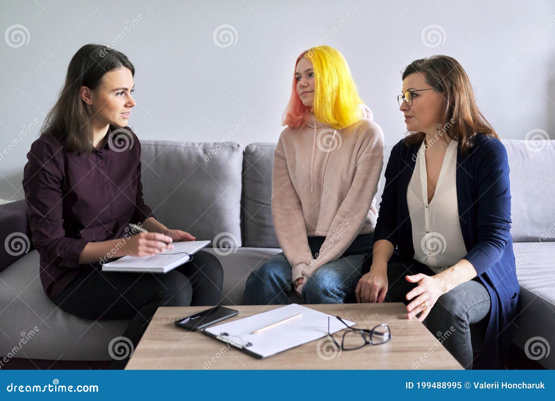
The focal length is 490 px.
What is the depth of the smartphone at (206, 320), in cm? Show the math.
Opposite edges: (180, 328), (233, 309)
Physical size across the line of sight ≈ 13.7 cm
Size in pixels = √((233 - 180)² + (328 - 309)²) = 56 px
Depth = focal length × physical size / size in pixels = 490 × 13.7 / 56 = 119.9 cm
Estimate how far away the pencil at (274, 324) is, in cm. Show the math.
Opposite edges: (252, 333), (302, 314)
Physical size across the line of sight ≈ 12.4 cm
Size in pixels = √((302 - 252)² + (333 - 314)²) = 53 px
Depth = focal length × physical size / size in pixels = 490 × 12.4 / 53 = 114.6 cm
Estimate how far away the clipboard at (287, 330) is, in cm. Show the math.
Opposite edges: (203, 331), (354, 322)
Physical size across the line of sight ≈ 34.3 cm
Size in pixels = √((354 - 203)² + (331 - 322)²) = 151 px
Depth = focal length × physical size / size in pixels = 490 × 34.3 / 151 = 111.3 cm
